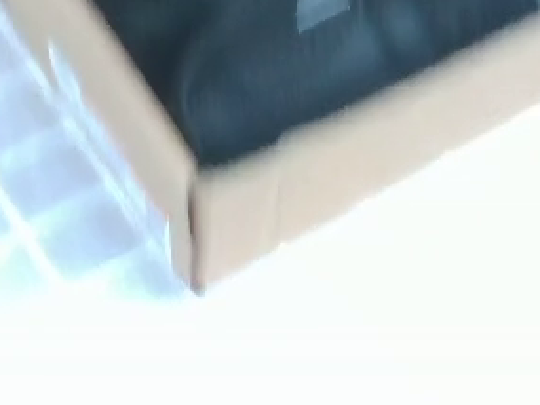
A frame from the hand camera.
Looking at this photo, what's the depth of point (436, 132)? Around 50.4 centimeters.
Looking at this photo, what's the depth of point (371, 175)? Around 50.7 centimeters.
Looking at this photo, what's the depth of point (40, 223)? Around 53.3 centimeters.
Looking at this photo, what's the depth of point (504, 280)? Around 52.3 centimeters.
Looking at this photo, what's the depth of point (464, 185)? Around 54.3 centimeters.
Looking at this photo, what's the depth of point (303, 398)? Around 49.7 centimeters.
